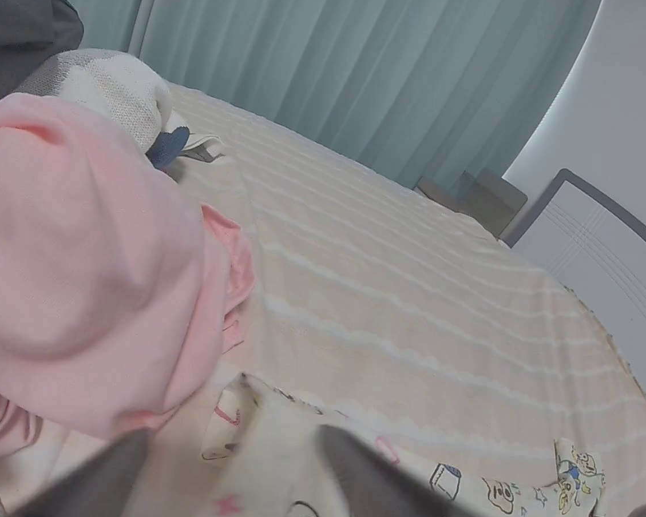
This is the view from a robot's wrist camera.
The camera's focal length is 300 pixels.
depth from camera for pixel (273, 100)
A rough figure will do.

1093 millimetres

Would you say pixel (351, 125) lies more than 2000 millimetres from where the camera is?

no

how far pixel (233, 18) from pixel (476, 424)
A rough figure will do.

1278 millimetres

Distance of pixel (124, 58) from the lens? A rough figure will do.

171 millimetres

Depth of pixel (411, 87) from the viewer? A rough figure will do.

1148 millimetres

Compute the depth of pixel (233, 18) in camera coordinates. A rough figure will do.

880 millimetres

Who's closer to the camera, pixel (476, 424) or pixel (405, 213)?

pixel (476, 424)

